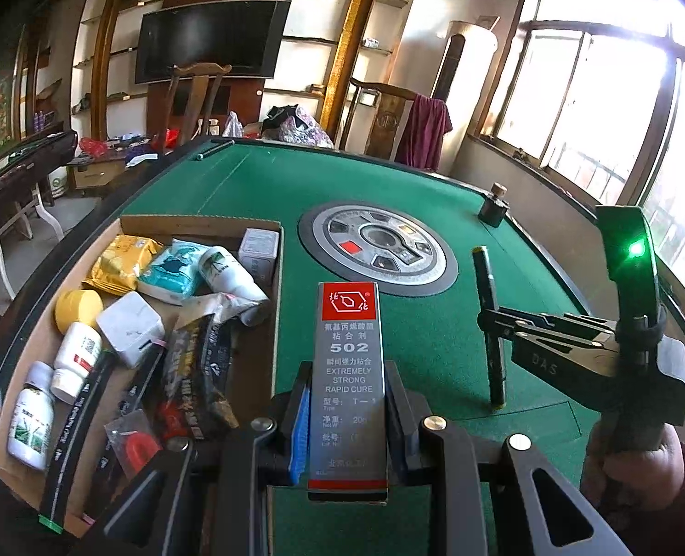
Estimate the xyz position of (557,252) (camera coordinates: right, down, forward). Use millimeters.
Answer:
(1045, -143, 1088)

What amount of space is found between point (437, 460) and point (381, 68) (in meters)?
2.387

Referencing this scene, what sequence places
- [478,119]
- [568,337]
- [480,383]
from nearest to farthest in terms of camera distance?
[568,337] → [480,383] → [478,119]

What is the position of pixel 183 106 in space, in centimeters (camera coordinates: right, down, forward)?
(-131.7, -145.1, 176.4)

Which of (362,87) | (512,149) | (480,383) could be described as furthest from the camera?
(512,149)

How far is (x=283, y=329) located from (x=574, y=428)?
327 millimetres

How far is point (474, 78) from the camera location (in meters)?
1.467

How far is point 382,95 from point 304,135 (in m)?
0.728

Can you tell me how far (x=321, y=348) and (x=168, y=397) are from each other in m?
0.104

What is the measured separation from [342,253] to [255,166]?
316 mm

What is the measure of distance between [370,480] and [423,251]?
34.8cm

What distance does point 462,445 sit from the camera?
0.061 m

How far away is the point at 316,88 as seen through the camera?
1.846m

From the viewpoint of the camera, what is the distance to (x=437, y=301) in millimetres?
310

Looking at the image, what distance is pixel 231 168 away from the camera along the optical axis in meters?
0.495

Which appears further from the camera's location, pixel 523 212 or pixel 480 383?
pixel 523 212

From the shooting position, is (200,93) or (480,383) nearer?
(480,383)

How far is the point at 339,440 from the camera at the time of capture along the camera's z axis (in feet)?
0.270

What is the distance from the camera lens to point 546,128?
1.221m

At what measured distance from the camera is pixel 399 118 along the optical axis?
3.924ft

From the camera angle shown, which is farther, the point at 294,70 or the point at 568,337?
the point at 294,70

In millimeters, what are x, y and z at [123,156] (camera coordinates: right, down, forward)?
(-1719, -992, 1570)

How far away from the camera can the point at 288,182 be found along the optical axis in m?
0.485
